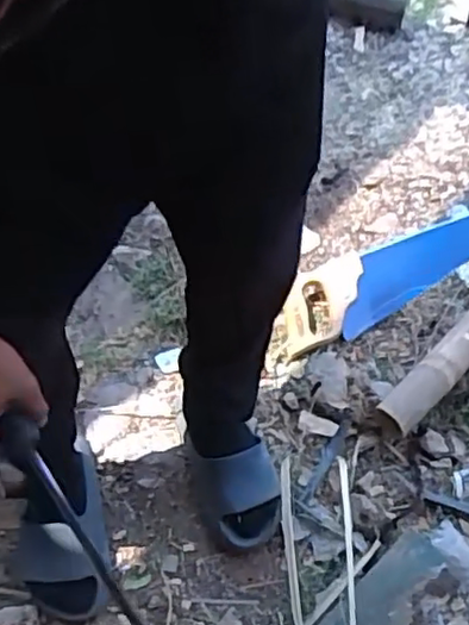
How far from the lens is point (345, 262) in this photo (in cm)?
134.8

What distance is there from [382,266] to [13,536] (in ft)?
2.511

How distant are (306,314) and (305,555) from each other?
16.30 inches

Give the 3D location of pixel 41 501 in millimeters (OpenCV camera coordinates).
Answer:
(-285, 278, 1075)

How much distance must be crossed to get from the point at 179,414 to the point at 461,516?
47.6 centimetres

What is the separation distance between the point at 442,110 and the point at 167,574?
3.459 feet

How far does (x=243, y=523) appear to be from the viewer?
110.8cm

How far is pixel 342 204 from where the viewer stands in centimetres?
147.1

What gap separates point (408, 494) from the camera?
1131 millimetres

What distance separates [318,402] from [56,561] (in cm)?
48.2

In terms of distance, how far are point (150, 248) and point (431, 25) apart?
31.42 inches

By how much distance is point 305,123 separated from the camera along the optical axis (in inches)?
28.69

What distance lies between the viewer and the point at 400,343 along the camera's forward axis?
1.281 metres

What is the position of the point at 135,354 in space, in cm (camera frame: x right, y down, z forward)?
(-16.7, 7.7, 128.5)

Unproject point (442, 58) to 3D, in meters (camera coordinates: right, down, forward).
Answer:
(0.421, -0.488, 1.659)

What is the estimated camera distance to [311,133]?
74.1 cm

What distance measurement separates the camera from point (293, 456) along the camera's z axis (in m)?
1.182

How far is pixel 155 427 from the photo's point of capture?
1.210 metres
